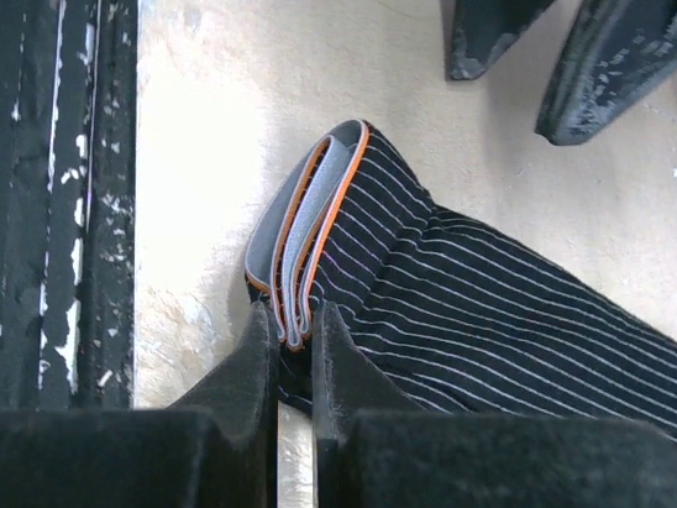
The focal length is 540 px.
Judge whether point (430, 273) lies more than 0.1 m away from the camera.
yes
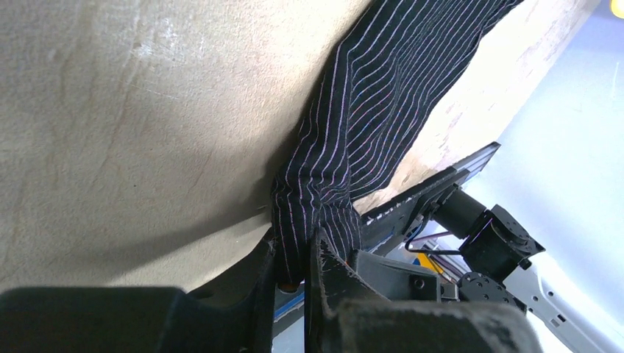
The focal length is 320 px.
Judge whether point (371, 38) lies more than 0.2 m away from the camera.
no
